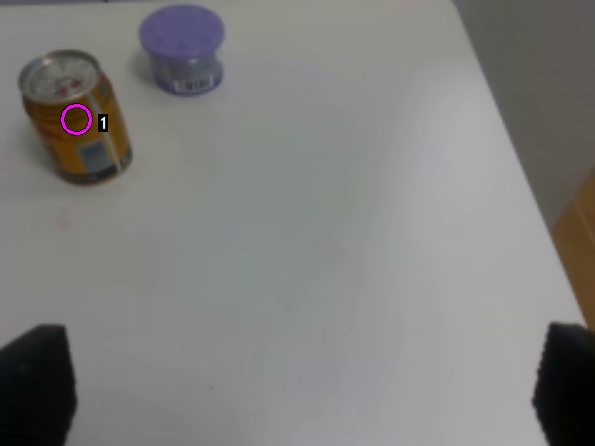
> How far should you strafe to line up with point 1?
164 mm left
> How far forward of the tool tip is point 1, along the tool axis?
315 mm
